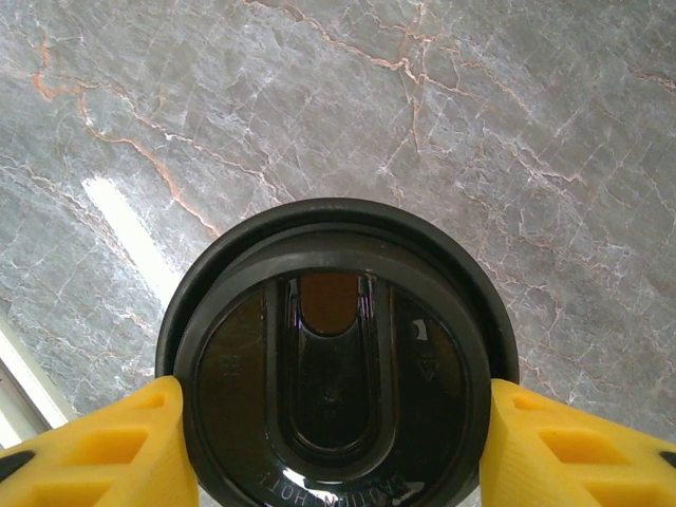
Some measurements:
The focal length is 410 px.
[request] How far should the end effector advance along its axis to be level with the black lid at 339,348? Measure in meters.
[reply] Estimated 0.01 meters.
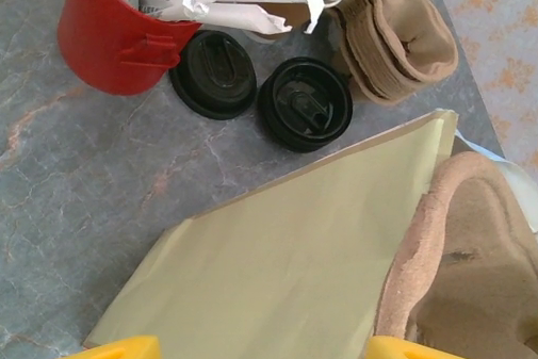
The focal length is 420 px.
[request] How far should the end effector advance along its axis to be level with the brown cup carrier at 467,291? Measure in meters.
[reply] Estimated 0.07 meters.
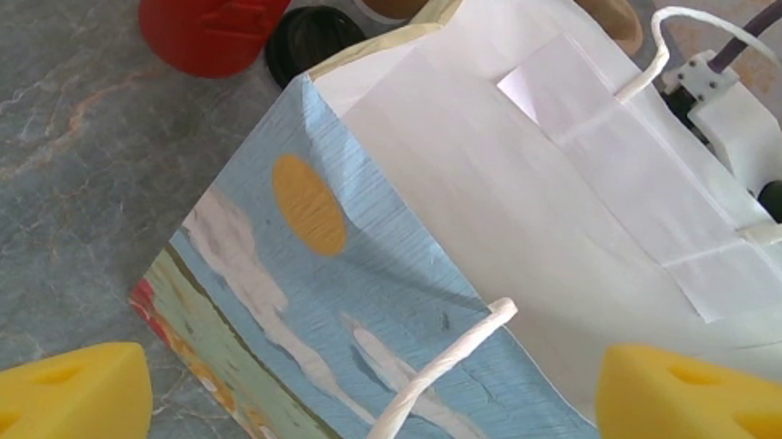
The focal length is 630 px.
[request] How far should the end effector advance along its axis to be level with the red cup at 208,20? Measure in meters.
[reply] Estimated 0.30 meters.
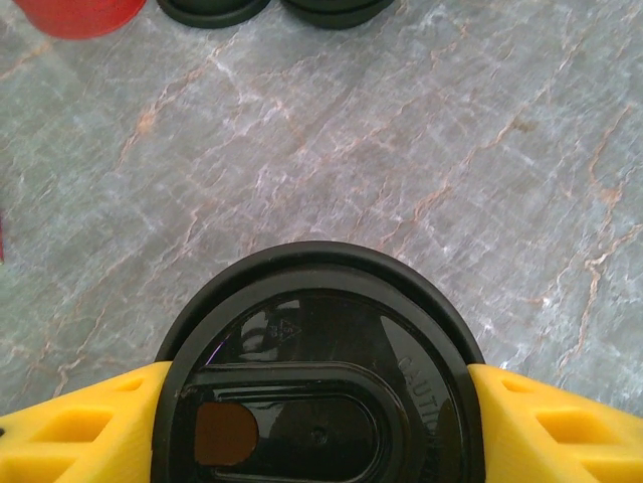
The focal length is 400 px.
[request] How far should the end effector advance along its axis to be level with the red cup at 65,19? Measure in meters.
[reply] Estimated 0.22 meters.
